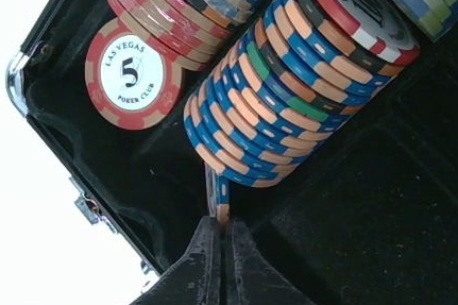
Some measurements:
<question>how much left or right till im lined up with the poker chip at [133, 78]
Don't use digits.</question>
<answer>Three centimetres left</answer>
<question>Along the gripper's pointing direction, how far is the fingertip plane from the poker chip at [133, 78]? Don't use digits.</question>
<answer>Five centimetres</answer>
